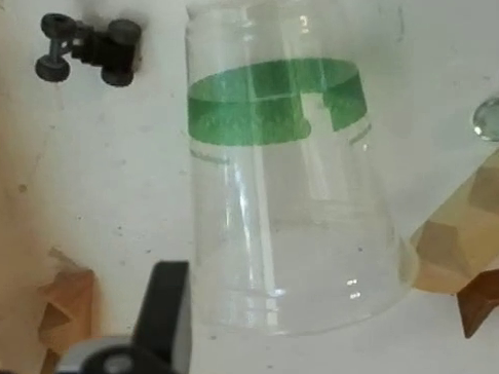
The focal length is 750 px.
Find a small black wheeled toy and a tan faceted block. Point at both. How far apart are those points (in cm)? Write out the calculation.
Small black wheeled toy: pixel (92, 48), depth ~ 29.3 cm
Tan faceted block: pixel (481, 221), depth ~ 30.4 cm
Gap across the image ~ 16.8 cm
Depth gap = 30.4 - 29.3 = 1.1 cm
Straight-line distance = sqrt(gap across the image**2 + depth gap**2) = sqrt(16.8**2 + 1.1**2) = 16.8 cm
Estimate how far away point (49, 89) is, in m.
0.321
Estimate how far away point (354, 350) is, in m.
0.377
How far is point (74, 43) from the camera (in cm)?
29.7
